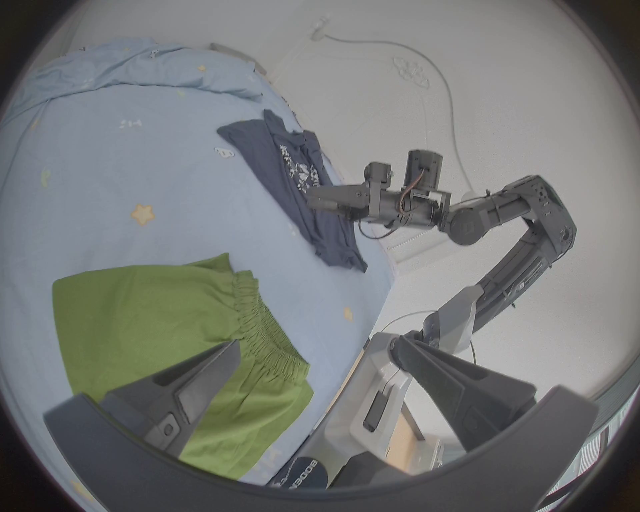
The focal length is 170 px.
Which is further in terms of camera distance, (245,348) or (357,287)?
(357,287)

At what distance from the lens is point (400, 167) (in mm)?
624

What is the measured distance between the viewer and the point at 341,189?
0.201 meters

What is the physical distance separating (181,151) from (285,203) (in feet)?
0.847

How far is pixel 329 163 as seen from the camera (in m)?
0.749

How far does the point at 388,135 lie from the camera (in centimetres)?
60.0

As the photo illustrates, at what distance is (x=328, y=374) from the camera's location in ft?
0.957

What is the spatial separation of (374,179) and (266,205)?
0.249 meters

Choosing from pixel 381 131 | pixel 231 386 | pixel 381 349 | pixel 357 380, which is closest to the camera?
pixel 231 386

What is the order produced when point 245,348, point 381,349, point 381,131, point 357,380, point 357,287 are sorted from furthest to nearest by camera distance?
point 381,131 → point 357,287 → point 381,349 → point 357,380 → point 245,348

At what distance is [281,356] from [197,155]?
40.3 cm

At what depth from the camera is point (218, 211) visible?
27.7 centimetres

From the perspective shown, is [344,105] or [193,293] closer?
[193,293]

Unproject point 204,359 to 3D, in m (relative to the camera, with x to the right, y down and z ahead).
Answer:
(-0.052, 0.046, 0.061)

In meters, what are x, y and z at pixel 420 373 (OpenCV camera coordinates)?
(0.050, 0.058, 0.068)

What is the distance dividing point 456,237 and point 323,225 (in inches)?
12.40

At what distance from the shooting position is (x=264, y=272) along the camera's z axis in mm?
297

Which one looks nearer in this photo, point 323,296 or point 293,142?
point 323,296

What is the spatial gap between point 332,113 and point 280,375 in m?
0.979

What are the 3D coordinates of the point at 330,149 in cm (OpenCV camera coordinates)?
(5.5, -51.6, 75.6)

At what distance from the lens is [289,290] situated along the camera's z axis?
1.048 feet

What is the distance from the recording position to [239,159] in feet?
1.186

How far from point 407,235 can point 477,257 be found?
0.307m
